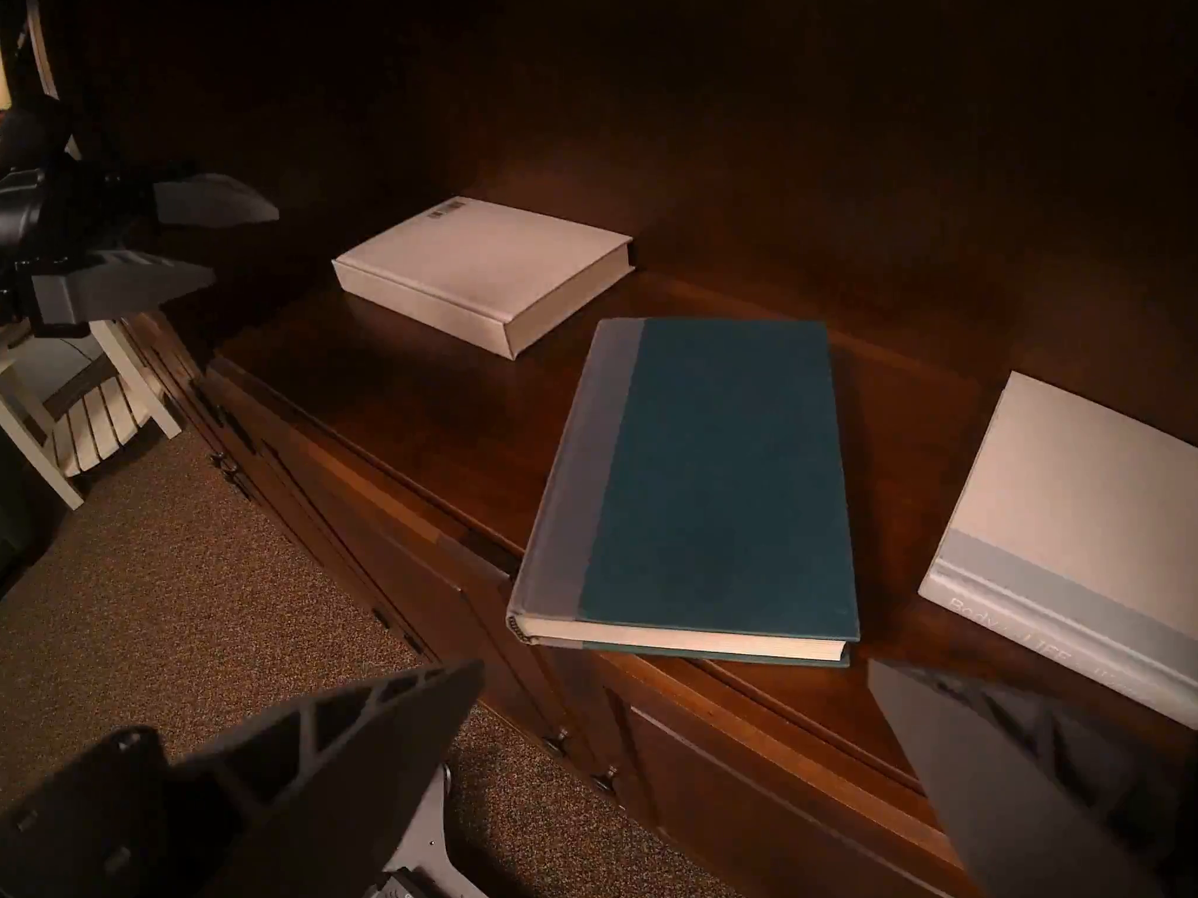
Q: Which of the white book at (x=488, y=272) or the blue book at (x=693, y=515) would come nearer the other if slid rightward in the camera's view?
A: The white book
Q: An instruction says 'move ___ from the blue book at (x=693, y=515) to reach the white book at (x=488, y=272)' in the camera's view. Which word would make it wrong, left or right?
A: Right
